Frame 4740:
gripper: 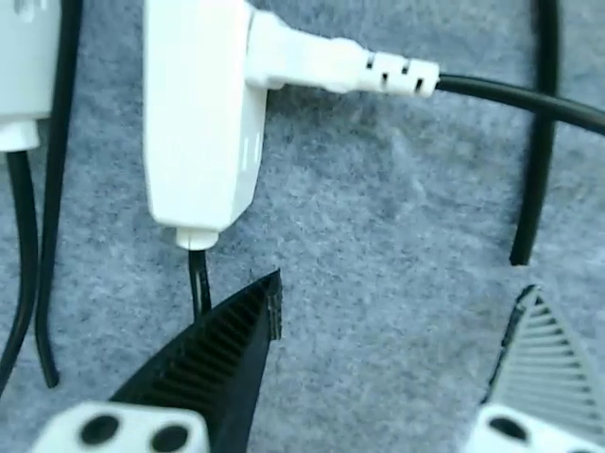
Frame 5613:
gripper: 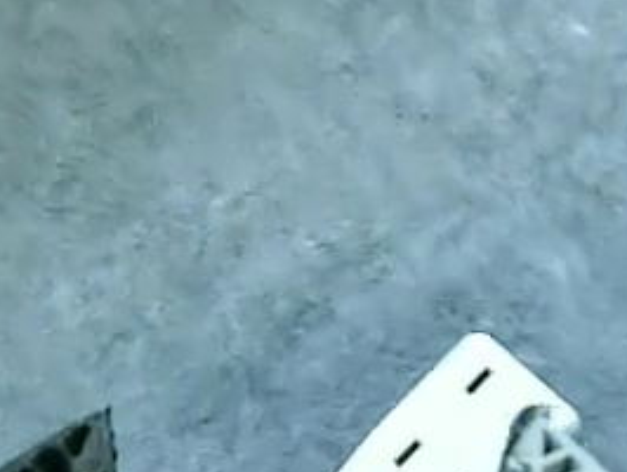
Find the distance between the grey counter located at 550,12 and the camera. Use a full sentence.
The distance between the camera and the grey counter located at 550,12 comes out to 27.4 cm.
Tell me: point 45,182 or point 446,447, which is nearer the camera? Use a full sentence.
From the camera's viewpoint, the closer of point 45,182 and point 446,447 is point 446,447.
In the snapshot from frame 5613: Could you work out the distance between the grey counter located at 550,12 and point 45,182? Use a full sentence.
The actual distance between the grey counter located at 550,12 and point 45,182 is close to 13.3 cm.
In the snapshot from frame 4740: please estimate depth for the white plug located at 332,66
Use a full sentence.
In camera coordinates, the white plug located at 332,66 has a depth of 8.6 cm.
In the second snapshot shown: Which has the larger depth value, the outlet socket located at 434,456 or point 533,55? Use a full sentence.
Seen from the camera, of the outlet socket located at 434,456 and point 533,55 the further one is point 533,55.
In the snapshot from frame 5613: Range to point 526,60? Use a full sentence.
The z-distance from the camera to point 526,60 is 27.0 cm.
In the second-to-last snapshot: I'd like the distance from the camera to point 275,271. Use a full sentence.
Point 275,271 sits 12.2 cm from the camera.
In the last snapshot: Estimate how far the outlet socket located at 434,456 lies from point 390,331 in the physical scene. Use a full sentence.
Taking depth into account, point 390,331 and the outlet socket located at 434,456 are 3.8 cm apart.
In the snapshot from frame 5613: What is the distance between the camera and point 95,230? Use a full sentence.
The depth of point 95,230 is 26.8 cm.
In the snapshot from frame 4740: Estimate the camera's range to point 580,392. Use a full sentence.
The depth at point 580,392 is 8.1 cm.
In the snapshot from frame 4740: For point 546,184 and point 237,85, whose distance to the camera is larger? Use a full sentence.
Of point 546,184 and point 237,85, the one sitting further away is point 546,184.
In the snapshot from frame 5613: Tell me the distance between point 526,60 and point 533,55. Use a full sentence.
A straight line from point 526,60 to point 533,55 would be 0.2 cm long.
